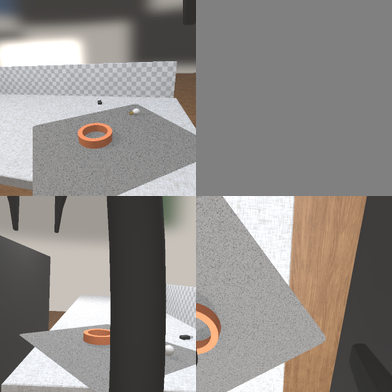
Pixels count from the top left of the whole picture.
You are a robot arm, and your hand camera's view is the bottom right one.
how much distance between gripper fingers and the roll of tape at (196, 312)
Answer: 333 millimeters
